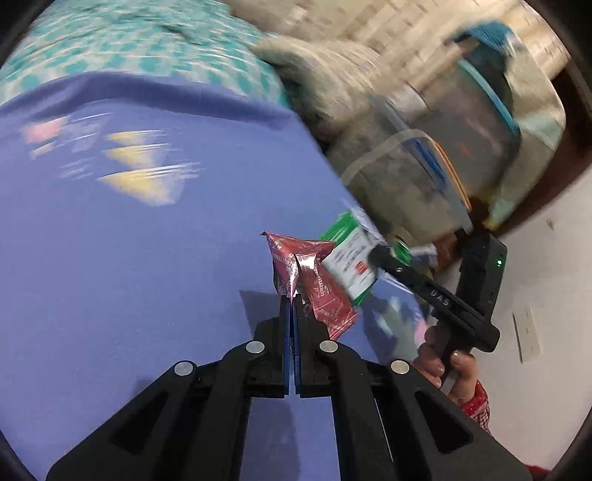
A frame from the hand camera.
For this image, determine the depth of point (254,251).
Answer:
223 millimetres.
So which is further, the storage bags at (426,178) or point (231,81)?
Answer:
The storage bags at (426,178).
Which is the more distant of point (342,244) and the blue bedspread at (130,259)?
Answer:
Point (342,244).
Which object lies further away from the lens, point (111,351) or point (160,178)?
Answer:
Point (160,178).
Point (168,186) — depth?
Answer:
199 millimetres.
